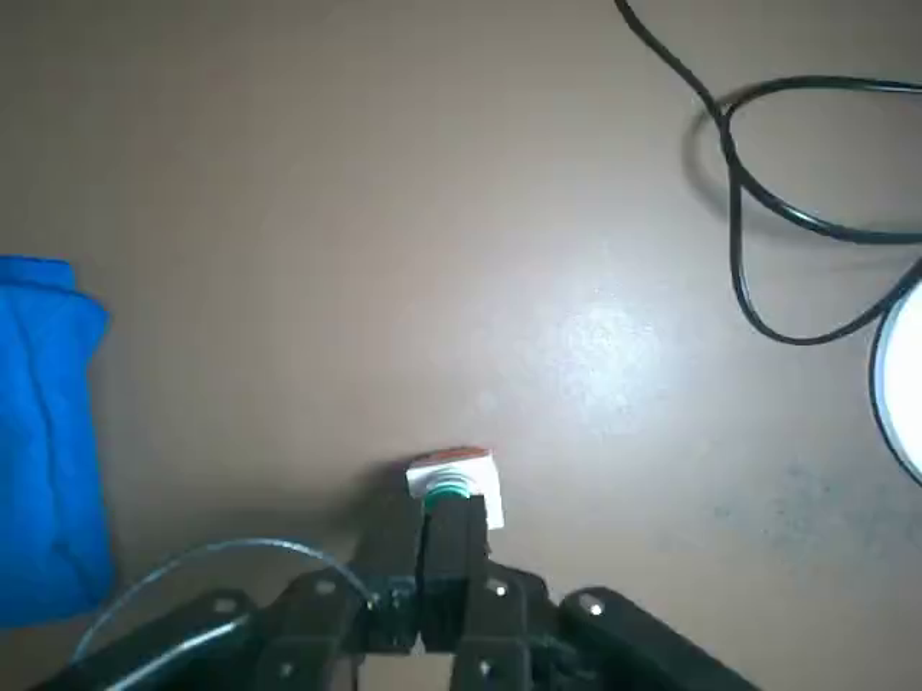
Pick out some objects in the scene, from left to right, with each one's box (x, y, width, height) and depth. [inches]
- blue cloth: [0, 256, 112, 372]; 10.2 in
- black cable: [614, 0, 308, 346]; 10.7 in

